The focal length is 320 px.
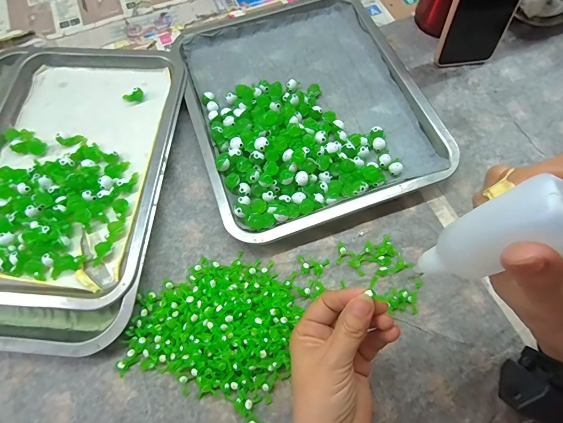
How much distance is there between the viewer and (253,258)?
32.3 cm

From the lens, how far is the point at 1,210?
1.100ft

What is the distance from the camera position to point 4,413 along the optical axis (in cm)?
27.5

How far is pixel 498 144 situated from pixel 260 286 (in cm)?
31.7

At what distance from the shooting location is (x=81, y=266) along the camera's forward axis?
318 mm

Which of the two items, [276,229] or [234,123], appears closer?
[276,229]

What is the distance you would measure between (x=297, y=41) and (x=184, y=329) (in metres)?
0.387

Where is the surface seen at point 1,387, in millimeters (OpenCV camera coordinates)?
(-246, 155, 282)

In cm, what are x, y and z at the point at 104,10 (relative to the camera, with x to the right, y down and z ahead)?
(-25.5, -29.0, 46.6)

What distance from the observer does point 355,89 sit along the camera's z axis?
401mm

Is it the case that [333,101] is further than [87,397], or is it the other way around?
[333,101]

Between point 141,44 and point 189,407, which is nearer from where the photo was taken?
point 189,407

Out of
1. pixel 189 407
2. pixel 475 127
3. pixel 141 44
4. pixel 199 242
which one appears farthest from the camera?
pixel 141 44

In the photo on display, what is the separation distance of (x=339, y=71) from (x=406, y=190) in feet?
0.625

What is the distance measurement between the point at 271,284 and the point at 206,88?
261 millimetres

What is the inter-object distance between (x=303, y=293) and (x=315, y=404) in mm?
105

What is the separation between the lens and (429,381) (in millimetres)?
276

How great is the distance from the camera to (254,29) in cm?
43.6

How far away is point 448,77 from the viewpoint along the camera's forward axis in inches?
16.06

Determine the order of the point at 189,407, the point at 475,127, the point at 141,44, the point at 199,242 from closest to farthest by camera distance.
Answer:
the point at 189,407 → the point at 199,242 → the point at 475,127 → the point at 141,44

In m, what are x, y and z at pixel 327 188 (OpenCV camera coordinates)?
(0.049, -0.024, 0.335)

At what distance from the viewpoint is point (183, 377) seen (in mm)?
277

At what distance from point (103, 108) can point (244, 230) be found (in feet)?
0.808
